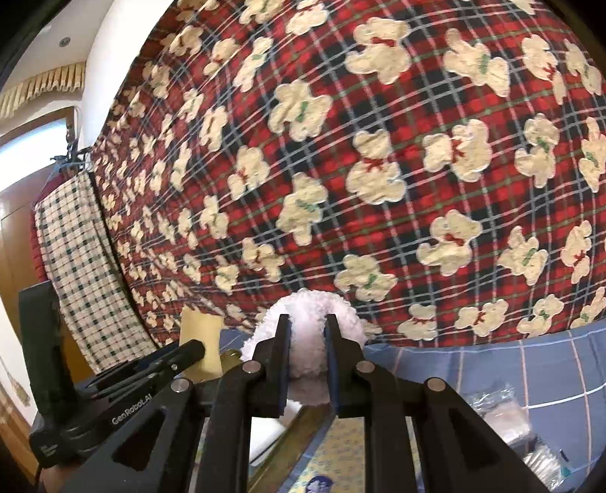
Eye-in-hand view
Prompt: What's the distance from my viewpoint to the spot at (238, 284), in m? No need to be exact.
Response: 0.39 meters

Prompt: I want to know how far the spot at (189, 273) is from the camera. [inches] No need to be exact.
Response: 18 inches

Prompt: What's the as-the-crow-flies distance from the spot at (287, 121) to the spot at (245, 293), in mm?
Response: 286 millimeters

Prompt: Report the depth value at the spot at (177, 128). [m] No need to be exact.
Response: 0.35 meters

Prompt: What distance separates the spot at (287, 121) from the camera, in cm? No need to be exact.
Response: 23 centimeters

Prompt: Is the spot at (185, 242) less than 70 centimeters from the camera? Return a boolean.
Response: True

